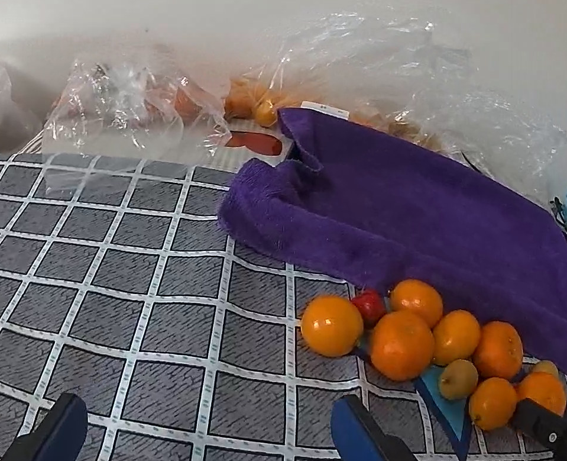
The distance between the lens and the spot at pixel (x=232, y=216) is 9.5 in.
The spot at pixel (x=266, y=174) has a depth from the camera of 9.5 in.
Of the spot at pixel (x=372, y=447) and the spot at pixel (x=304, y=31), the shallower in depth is the spot at pixel (x=372, y=447).
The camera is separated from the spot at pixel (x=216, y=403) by 6.1 in.
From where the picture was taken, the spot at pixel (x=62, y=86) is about 18.5 in away.
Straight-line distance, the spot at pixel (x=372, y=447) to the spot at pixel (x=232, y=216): 7.4 in.
